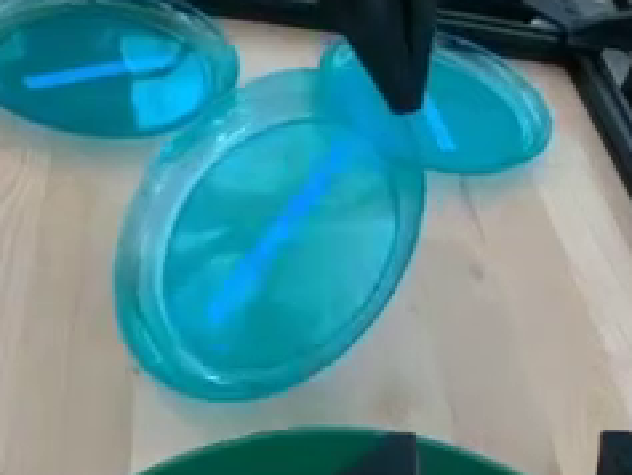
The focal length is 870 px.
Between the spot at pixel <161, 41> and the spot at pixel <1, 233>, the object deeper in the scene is the spot at pixel <161, 41>.
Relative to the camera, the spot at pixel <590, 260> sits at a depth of 491 millimeters.
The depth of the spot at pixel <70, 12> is 560 millimeters.
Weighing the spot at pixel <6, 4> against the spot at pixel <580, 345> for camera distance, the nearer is the spot at pixel <580, 345>.
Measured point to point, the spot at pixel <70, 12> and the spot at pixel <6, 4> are 35 millimeters apart.
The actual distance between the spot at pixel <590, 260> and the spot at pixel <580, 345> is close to 72 millimeters.
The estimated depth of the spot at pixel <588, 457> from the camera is 385 millimeters.
